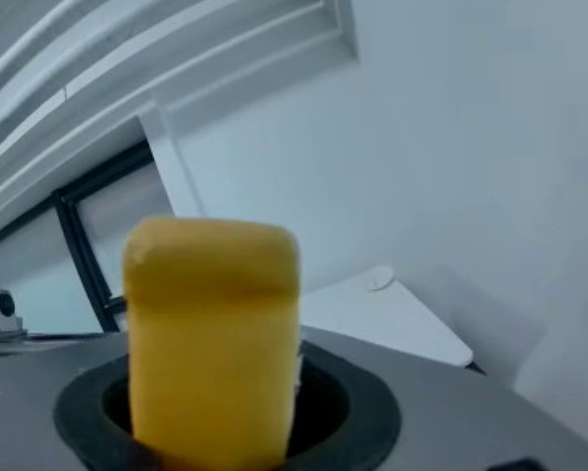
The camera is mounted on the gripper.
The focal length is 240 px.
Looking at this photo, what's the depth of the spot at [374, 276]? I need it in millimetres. about 944 mm
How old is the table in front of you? Can't tell from the photo
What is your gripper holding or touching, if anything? Nothing that can be clearly seen
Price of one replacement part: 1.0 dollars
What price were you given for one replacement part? 1.0 dollars
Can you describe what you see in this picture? A yellow block-like object stands in a round black-rimmed opening on a grey surface, with a white wall and dark-framed windows behind it.
